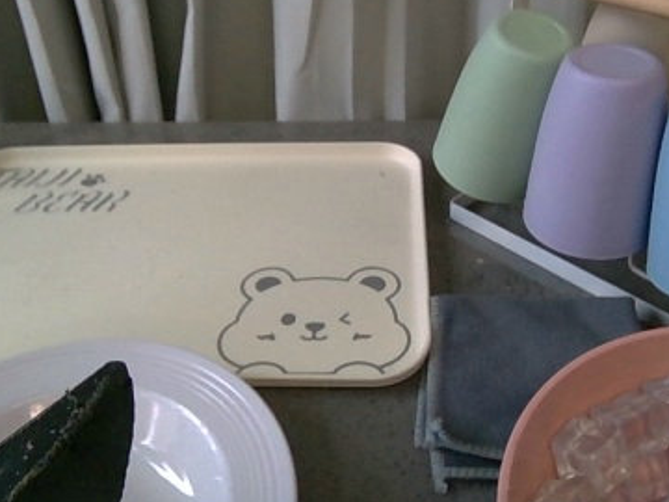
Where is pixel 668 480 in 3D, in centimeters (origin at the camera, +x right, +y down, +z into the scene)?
(13.7, 9.4, 29.8)

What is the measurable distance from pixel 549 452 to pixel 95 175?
46.3 centimetres

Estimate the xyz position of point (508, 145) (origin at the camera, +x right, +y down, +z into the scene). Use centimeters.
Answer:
(10.6, -6.4, 44.5)

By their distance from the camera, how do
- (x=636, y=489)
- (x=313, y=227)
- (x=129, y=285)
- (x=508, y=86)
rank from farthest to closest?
1. (x=313, y=227)
2. (x=129, y=285)
3. (x=508, y=86)
4. (x=636, y=489)

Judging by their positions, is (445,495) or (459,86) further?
(459,86)

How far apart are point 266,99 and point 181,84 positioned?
3.16 inches

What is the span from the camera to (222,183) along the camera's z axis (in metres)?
0.608

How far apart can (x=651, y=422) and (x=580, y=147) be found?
154 mm

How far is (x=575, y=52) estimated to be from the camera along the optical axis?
15.53 inches

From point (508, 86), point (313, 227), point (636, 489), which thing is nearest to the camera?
point (636, 489)

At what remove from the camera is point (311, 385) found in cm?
41.9

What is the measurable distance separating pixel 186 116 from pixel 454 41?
0.852 feet

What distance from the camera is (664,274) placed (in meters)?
0.384

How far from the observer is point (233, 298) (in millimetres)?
486

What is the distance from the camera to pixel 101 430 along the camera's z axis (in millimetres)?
91

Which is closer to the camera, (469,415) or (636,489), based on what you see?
(636,489)

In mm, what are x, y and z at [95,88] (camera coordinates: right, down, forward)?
(-224, -154, 704)

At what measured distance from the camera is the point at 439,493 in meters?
0.357

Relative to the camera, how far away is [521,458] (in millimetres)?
275

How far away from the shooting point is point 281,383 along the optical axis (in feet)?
1.382

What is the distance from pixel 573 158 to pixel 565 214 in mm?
34

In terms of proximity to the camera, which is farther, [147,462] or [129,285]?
[129,285]

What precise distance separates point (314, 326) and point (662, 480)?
0.222 meters
